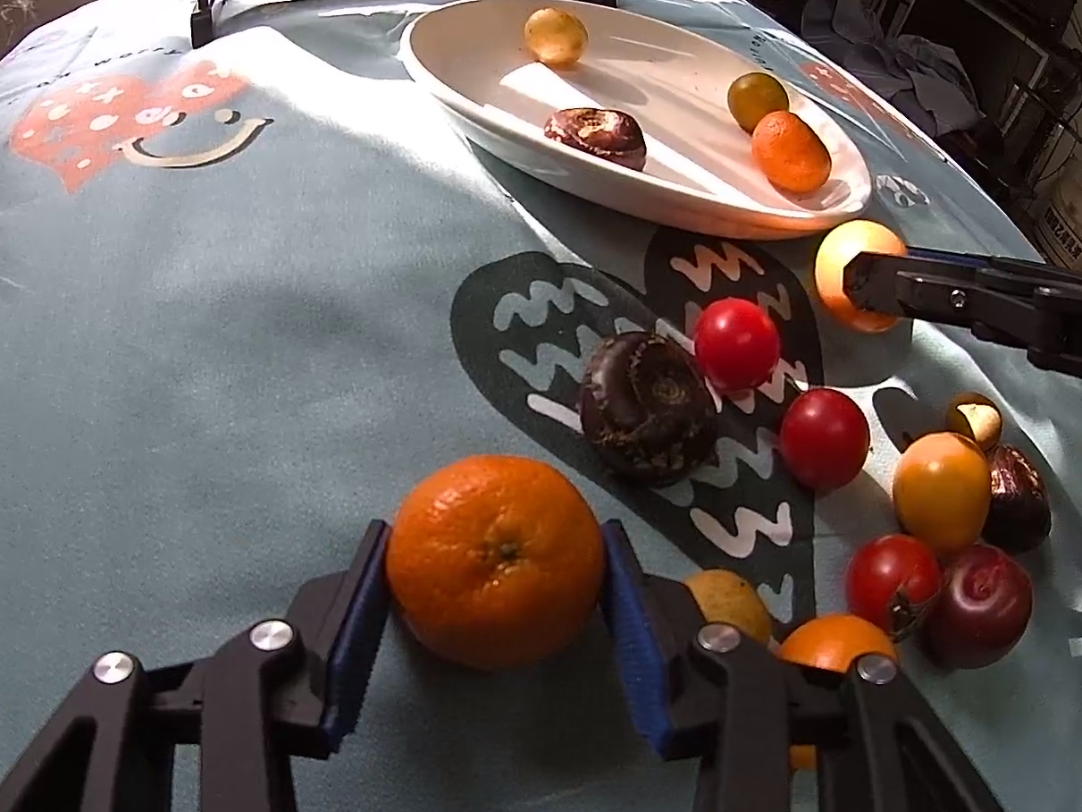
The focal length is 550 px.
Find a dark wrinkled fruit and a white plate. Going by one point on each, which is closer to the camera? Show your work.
Dark wrinkled fruit: pixel (644, 403), depth ≈ 13.7 cm
White plate: pixel (659, 72), depth ≈ 31.5 cm
Comparison: 13.7 < 31.5
Answer: dark wrinkled fruit
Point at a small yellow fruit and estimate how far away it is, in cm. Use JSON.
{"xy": [724, 597], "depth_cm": 10.7}
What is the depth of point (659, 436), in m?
0.13
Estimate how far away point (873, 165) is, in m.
0.28
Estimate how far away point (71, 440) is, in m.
0.13
